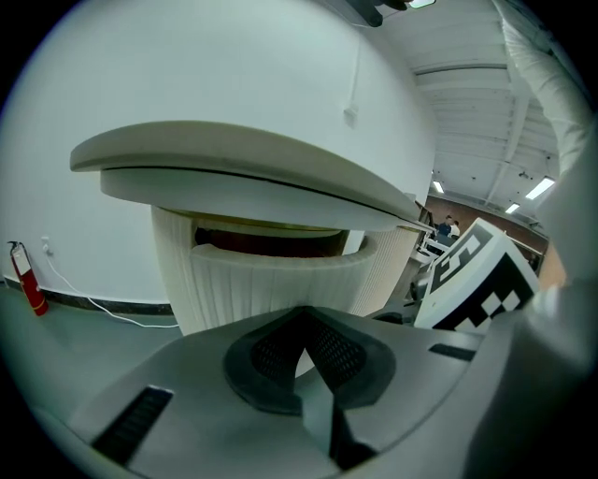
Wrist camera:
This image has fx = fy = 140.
What's the distance between the surface at <342, 151> and the surface at <373, 167>?
A: 0.605m B: 0.335m
-> B
Report the depth value at the surface at <404, 153>.
A: 0.178m B: 0.323m C: 1.056m D: 0.584m
-> C
Between the surface at <307, 124> and the surface at <404, 153>, how far is it?
A: 1.089m B: 2.177m C: 0.545m
-> A
